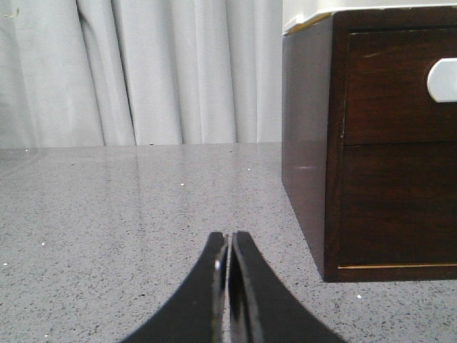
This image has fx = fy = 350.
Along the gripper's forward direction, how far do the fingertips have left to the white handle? about 15.0 centimetres
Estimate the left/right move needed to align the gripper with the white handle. right by 15.0 centimetres
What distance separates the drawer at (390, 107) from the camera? about 25.6 centimetres
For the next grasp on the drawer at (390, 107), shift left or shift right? right
